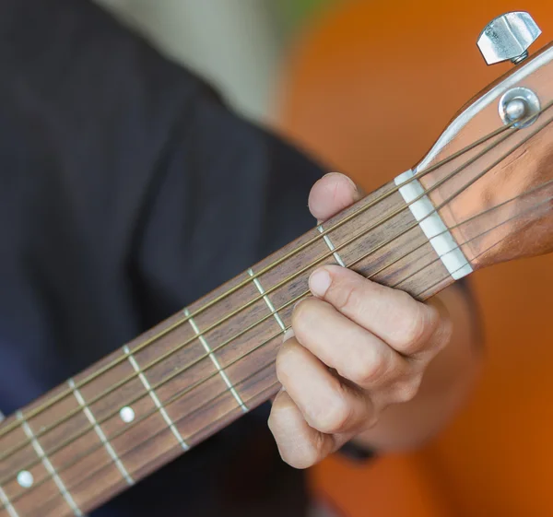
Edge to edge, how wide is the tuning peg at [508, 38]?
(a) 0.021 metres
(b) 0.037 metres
(a) 0.021 metres
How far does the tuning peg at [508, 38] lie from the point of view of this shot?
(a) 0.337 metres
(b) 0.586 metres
(a) 0.337 metres
